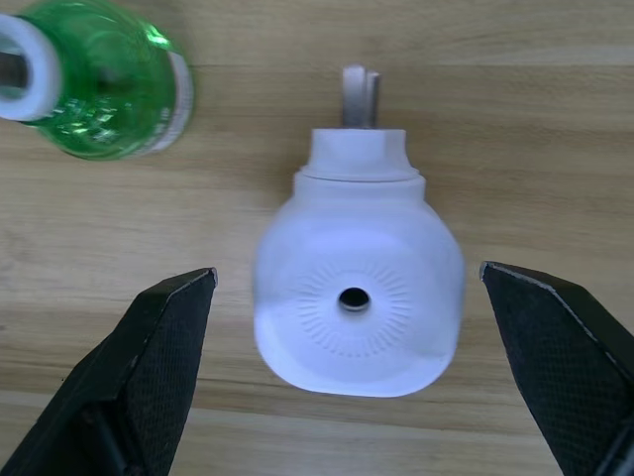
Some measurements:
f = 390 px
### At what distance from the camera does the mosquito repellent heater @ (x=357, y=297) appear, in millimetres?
Around 97 millimetres.

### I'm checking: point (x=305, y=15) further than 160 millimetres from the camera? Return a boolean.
false

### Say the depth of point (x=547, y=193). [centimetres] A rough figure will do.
The depth is 13 centimetres.

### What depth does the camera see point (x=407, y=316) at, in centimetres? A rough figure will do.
9 centimetres, roughly.

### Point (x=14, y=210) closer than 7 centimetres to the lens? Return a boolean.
false

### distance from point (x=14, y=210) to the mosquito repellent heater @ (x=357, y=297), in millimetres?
146 millimetres

